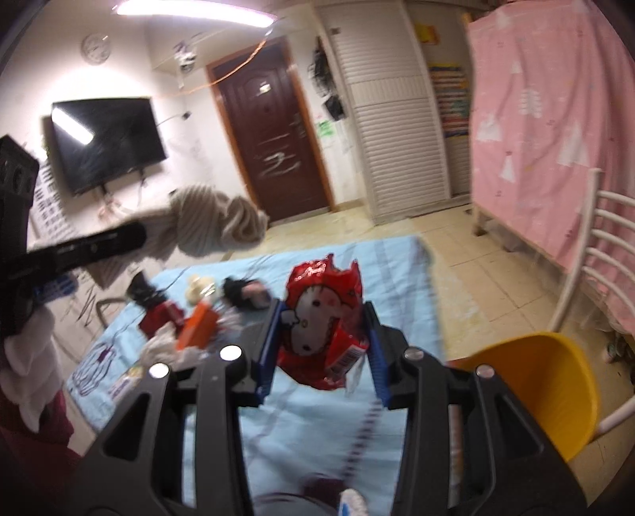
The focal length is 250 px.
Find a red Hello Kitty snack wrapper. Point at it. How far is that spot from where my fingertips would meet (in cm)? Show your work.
Where the fingertips would meet: pixel (323, 318), depth ~ 12.9 cm
Red Hello Kitty snack wrapper: pixel (322, 322), depth ~ 10.1 cm
Forward = object depth - fingertip depth = 10.1 - 12.9 = -2.8 cm
Right of the fingertips ~ -0.1 cm
Down from the fingertips ~ -0.6 cm
Total distance = sqrt(forward**2 + right**2 + down**2) = sqrt((-2.8)**2 + (-0.1)**2 + (-0.6)**2) = 2.9 cm
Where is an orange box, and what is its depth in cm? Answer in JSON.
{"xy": [199, 326], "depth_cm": 22.9}
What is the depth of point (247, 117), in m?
2.231
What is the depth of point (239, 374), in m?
0.070
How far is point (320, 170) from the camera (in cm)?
248.2
